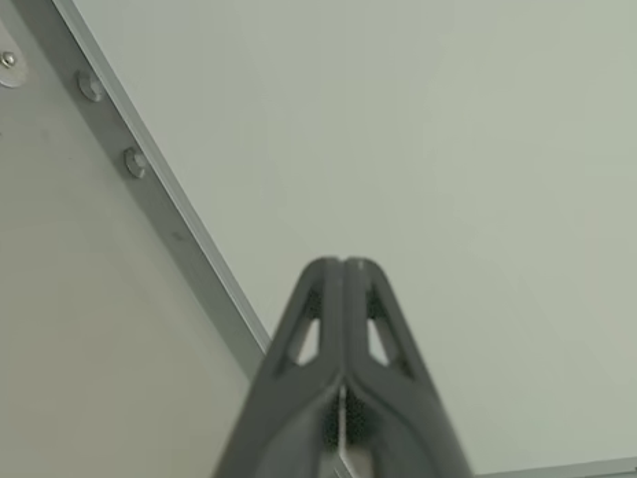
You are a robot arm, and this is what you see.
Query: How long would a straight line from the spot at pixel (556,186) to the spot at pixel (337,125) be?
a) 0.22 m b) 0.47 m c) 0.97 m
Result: a) 0.22 m
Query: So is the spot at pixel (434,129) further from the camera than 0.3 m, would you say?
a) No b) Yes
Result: b) Yes
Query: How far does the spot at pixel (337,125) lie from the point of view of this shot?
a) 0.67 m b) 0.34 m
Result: a) 0.67 m
